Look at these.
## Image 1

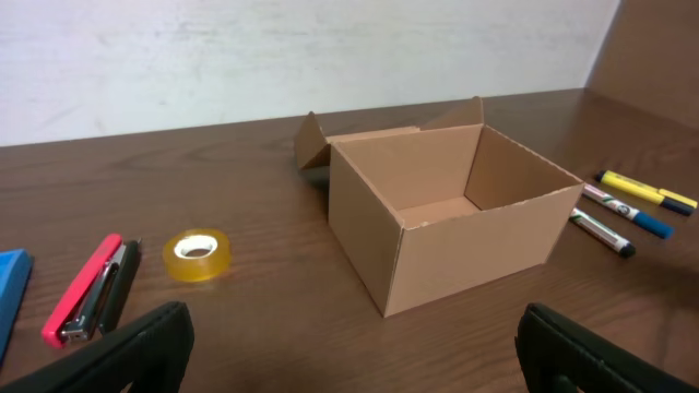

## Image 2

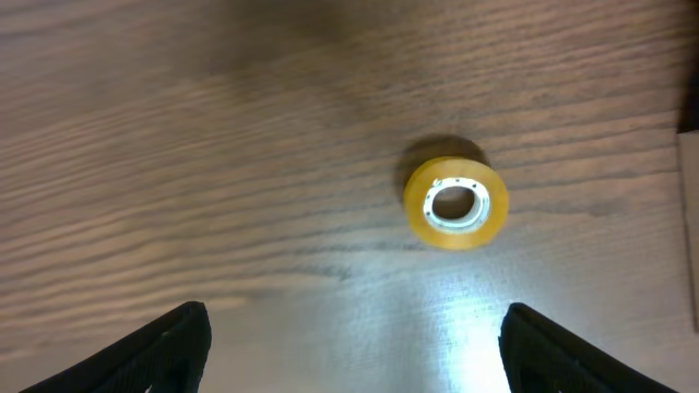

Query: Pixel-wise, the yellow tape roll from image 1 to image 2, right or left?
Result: Right
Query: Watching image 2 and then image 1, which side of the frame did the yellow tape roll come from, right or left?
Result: Right
